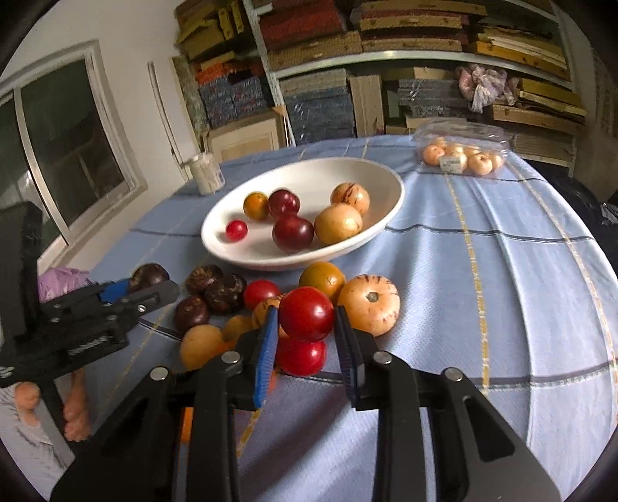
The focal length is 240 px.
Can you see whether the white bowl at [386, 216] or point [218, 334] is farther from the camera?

the white bowl at [386, 216]

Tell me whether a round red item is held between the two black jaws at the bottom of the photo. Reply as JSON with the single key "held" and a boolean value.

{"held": true}

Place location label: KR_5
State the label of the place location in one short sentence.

The place location label is KR_5.

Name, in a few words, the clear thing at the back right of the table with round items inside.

A clear plastic container.

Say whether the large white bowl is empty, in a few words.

No, it isn't.

